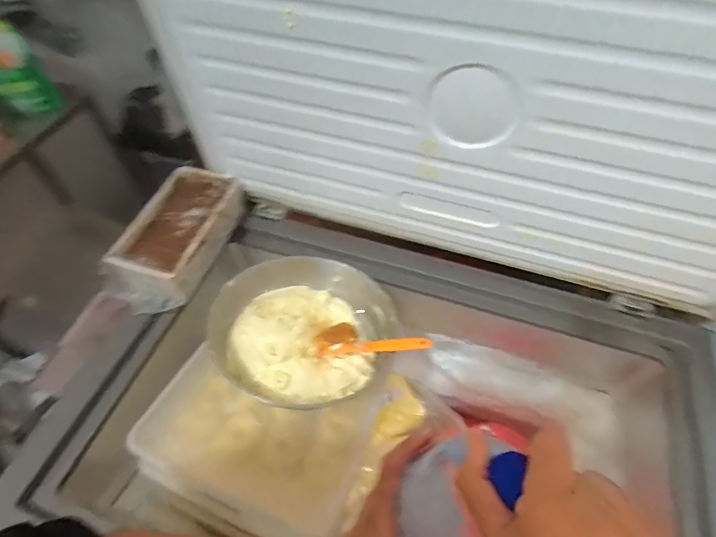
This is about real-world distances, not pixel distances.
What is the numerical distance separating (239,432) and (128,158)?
3.239 ft

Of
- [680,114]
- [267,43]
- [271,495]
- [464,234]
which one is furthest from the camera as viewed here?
[464,234]

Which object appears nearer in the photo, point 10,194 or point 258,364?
point 258,364

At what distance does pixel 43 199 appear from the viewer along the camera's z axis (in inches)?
51.43

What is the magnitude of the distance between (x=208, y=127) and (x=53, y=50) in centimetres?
84.0

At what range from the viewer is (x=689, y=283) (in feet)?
1.745

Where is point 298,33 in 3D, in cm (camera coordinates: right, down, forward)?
(-6.2, -24.8, 43.5)

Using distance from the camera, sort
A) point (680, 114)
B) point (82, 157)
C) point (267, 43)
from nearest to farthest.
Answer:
point (680, 114)
point (267, 43)
point (82, 157)

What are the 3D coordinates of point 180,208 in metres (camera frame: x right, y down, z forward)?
(-0.271, -0.092, 0.632)

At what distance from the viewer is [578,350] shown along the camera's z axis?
0.667m

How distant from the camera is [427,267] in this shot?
656 mm

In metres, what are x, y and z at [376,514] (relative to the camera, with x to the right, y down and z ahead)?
(0.014, 0.187, 0.314)

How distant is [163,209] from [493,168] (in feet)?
1.585

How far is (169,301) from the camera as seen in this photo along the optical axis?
0.611 meters

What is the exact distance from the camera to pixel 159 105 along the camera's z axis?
3.345 ft

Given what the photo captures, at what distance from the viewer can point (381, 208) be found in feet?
2.039

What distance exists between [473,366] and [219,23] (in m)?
0.642

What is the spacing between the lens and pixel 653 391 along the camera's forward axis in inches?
23.56

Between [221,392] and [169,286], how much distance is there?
0.550ft

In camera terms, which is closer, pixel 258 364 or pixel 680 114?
pixel 680 114

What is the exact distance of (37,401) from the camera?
1.128 m

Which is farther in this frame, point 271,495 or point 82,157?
point 82,157

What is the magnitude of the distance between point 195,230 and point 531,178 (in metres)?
0.459
